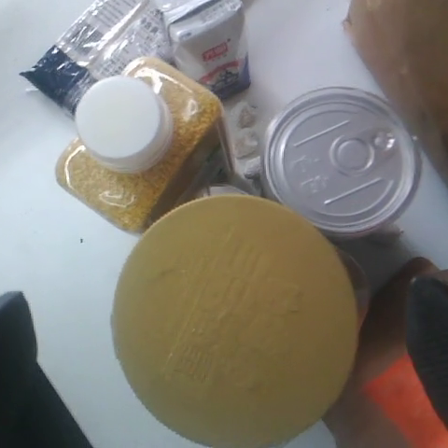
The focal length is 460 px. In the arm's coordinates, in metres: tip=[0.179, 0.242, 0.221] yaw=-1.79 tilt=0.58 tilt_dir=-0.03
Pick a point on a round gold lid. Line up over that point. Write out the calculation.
Round gold lid: pixel (234, 316)
Where the gripper would land: (228, 324)
Error right in the image ≈ 0.002 m
Error up in the image ≈ 0.004 m
Image right, in the arm's axes = (cos(yaw), sin(yaw)) = (cos(-1.79), sin(-1.79)) = (-0.217, -0.976)
Image up, in the arm's axes = (-sin(yaw), cos(yaw)) = (0.976, -0.217)
Move = error right × image right + error up × image up = 0.002 × (-0.217, -0.976) + 0.004 × (0.976, -0.217) = (0.003, -0.003) m
Target = tip + move = (0.179, 0.242) + (0.003, -0.003) = (0.182, 0.239) m
Distance to move = √(0.003² + (-0.003)²) = 0.004 m
Lined up already (within 0.02 m)? 0.004 < 0.02, so yes
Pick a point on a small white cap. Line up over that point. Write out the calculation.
Small white cap: pixel (124, 123)
Where the gripper would land: (228, 324)
Error right in the image ≈ -0.044 m
Error up in the image ≈ 0.080 m
Image right, in the arm's axes = (cos(yaw), sin(yaw)) = (cos(-1.79), sin(-1.79)) = (-0.217, -0.976)
Image up, in the arm's axes = (-sin(yaw), cos(yaw)) = (0.976, -0.217)
Move = error right × image right + error up × image up = -0.044 × (-0.217, -0.976) + 0.080 × (0.976, -0.217) = (0.088, 0.026) m
Target = tip + move = (0.179, 0.242) + (0.088, 0.026) = (0.267, 0.268) m
Distance to move = √(0.088² + 0.026²) = 0.092 m
Lined up already (within 0.02 m)? 0.092 ≥ 0.02, so no
